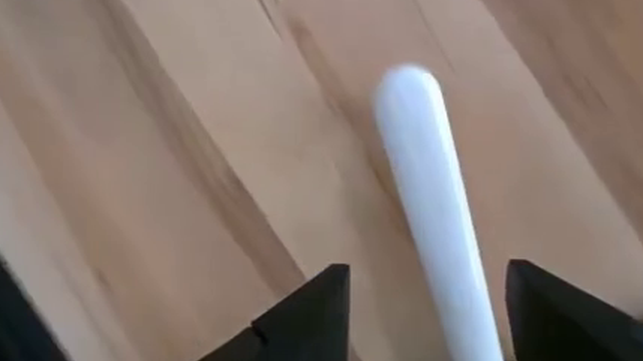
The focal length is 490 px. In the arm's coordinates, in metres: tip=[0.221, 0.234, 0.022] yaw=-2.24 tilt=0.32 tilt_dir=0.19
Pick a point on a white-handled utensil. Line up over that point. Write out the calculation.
White-handled utensil: at (430, 252)
Going straight down, the gripper lands at: (443, 258)
Offset right in the picture ≈ -0.003 m
Offset up in the picture ≈ 0.001 m
Picture right, in the arm's axes = (cos(yaw), sin(yaw)) = (cos(-2.24), sin(-2.24)) = (-0.620, -0.784)
Picture up, in the arm's axes = (-sin(yaw), cos(yaw)) = (0.784, -0.620)
Move = offset right × picture right + offset up × picture up = -0.003 × (-0.620, -0.784) + 0.001 × (0.784, -0.620) = (0.003, 0.002) m
Target = tip + move = (0.221, 0.234) + (0.003, 0.002) = (0.224, 0.236) m
Length of the move = √(0.003² + 0.002²) = 0.004 m
Lined up before the move (within 0.02 m)? 0.004 < 0.02, so yes
